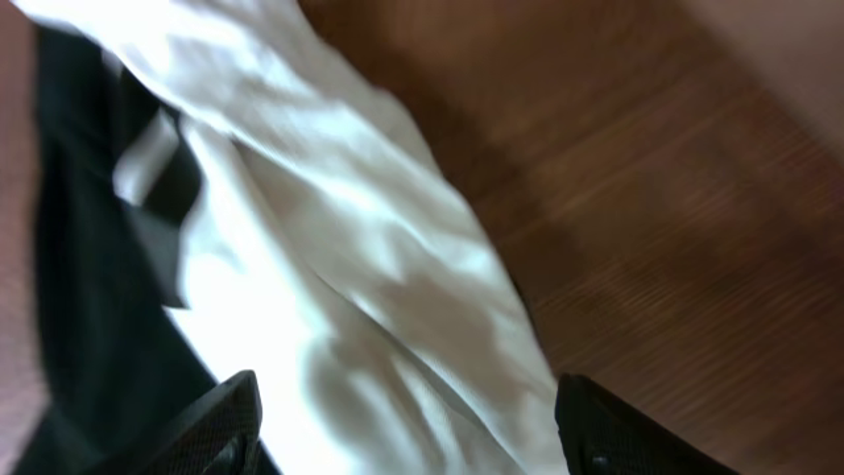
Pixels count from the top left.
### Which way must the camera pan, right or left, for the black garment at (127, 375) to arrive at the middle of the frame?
left

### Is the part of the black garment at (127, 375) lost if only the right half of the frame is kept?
yes

